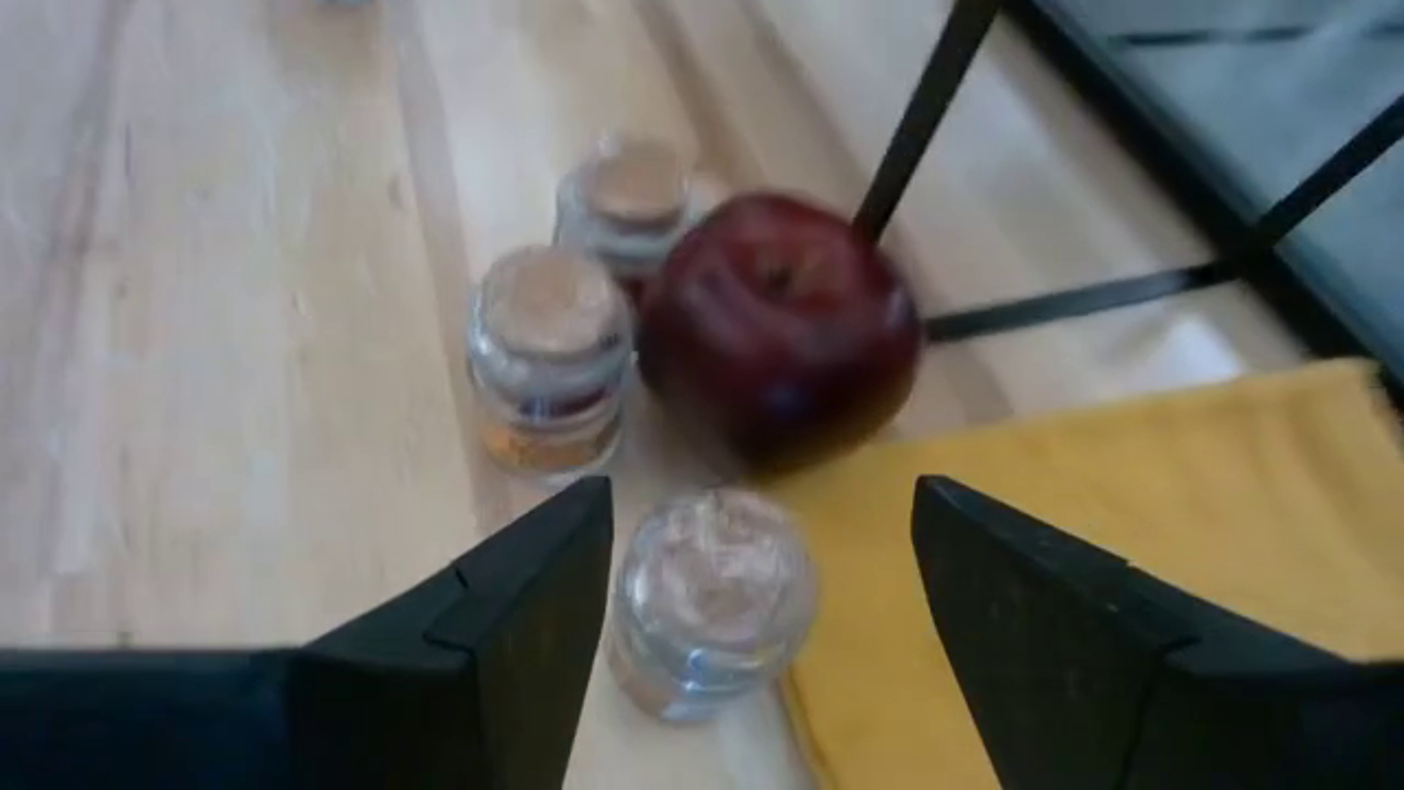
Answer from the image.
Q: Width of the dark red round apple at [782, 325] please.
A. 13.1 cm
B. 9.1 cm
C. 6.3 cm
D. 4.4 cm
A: C
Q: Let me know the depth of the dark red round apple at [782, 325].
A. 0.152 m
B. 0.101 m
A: A
